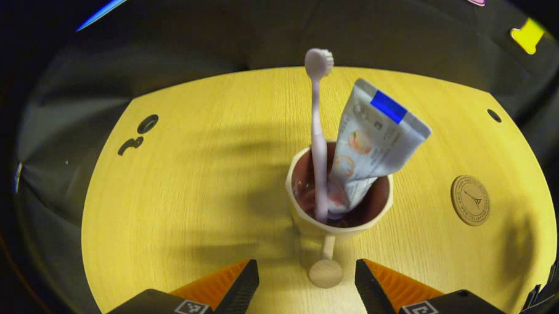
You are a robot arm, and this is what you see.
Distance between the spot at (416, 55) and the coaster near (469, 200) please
355 mm

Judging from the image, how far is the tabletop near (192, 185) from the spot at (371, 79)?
402 mm

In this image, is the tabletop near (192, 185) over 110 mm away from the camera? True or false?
true

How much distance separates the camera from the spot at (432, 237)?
164 mm

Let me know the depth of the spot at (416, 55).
301 mm

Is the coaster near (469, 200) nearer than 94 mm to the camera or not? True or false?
false

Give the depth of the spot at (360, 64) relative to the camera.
378 mm

